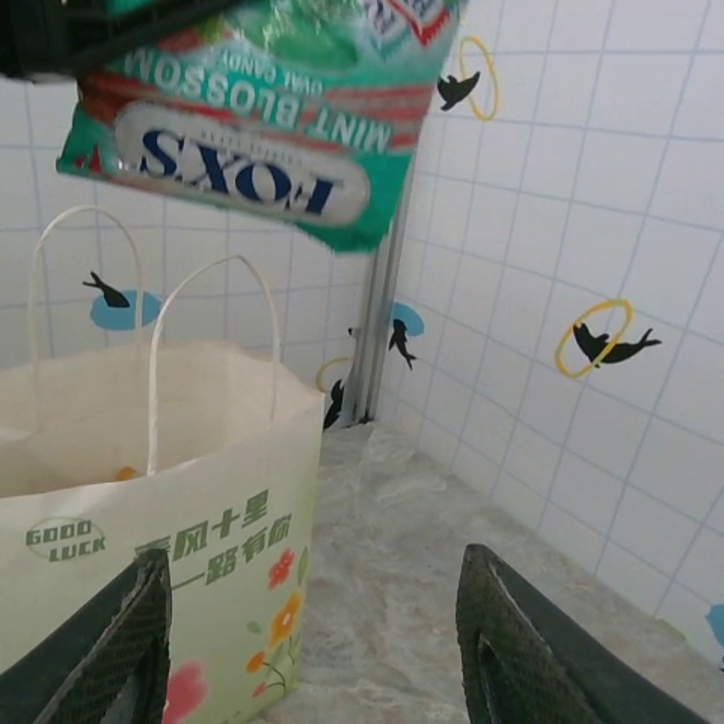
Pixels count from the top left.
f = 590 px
To tow the cream paper bag at column 216, row 426 toward the nearer side edge of the picture, do you pull it right?
no

Moving the cream paper bag at column 216, row 426 which way, right or left, would make it more off-centre in the picture?
left

